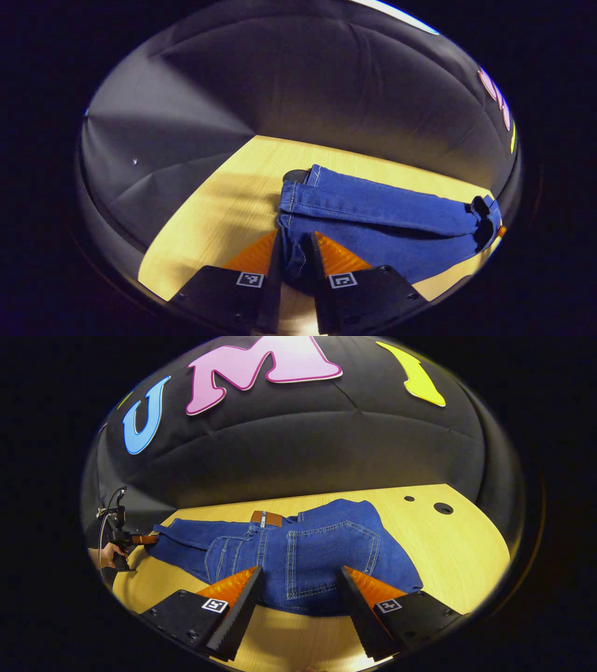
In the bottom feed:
> Where along the depth axis is point [341, 514], counting from the camera? A rough figure will do.
around 0.25 meters
> nearer the camera? the stitched back pocket at [333, 560] or the black cloth wall at [304, 458]
the stitched back pocket
> Along the viewing direction, how far away is point [257, 470]? A rough figure will do.
around 0.36 meters
> Farther one, the jeans at [298, 555] or point [236, 421]?
point [236, 421]
> Point [347, 459] — depth? A rough figure will do.
around 0.33 meters
> Distance of point [360, 497] from the lens? A rough figure will do.
around 0.36 meters
